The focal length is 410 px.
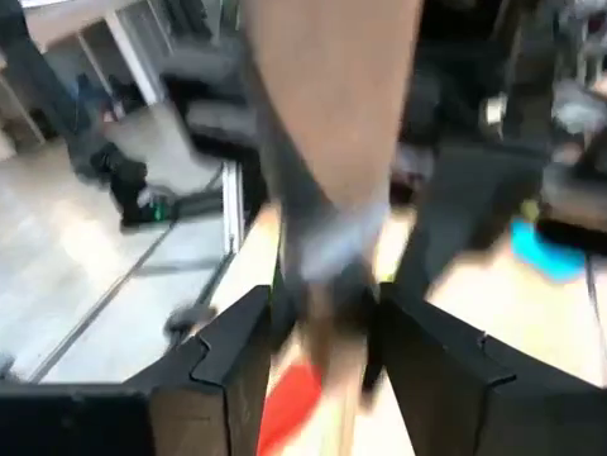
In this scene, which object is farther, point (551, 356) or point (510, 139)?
point (551, 356)

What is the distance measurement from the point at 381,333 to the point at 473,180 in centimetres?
5.4

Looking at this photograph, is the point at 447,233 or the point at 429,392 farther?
the point at 447,233

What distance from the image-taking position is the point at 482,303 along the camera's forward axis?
0.981ft

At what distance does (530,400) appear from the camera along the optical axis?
5.2 centimetres

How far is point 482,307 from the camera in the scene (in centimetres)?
29.7

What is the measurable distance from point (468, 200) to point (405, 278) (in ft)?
0.10

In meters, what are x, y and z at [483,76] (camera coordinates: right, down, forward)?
(0.057, -0.048, 0.133)

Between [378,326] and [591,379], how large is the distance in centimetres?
20.3

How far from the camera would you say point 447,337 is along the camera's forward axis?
0.07 metres

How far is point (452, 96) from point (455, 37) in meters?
0.02

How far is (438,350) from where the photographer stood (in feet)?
0.24

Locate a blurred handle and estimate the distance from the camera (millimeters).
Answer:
(319, 255), 87 millimeters

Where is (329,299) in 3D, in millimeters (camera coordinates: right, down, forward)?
(6, 16, 94)

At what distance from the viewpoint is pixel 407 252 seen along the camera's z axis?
118 mm

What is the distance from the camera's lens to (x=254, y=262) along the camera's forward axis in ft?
1.42

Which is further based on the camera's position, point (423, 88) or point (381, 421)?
point (381, 421)

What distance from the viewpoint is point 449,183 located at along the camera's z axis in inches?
4.76
